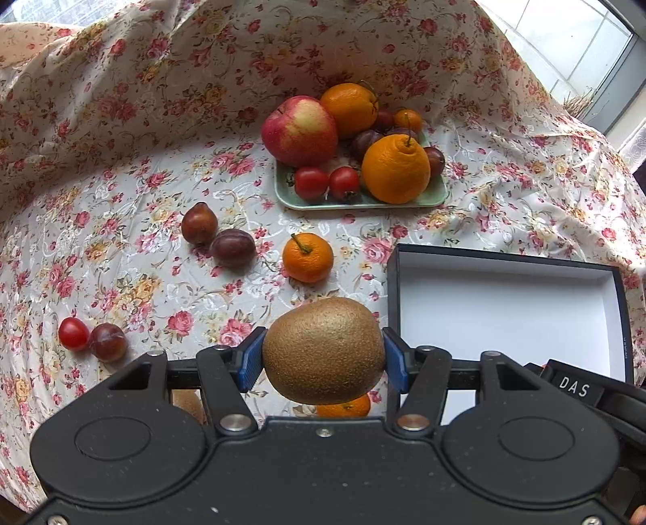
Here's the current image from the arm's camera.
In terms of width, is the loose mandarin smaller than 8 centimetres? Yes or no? yes
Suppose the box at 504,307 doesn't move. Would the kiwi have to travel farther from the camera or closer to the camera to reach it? farther
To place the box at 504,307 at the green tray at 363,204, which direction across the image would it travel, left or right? left
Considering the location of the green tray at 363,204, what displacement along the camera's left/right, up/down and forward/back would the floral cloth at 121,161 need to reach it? 30.8 centimetres to the right / 7.6 centimetres down / 2.3 centimetres back
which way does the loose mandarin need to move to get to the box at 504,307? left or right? right
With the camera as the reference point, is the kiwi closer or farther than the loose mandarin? closer
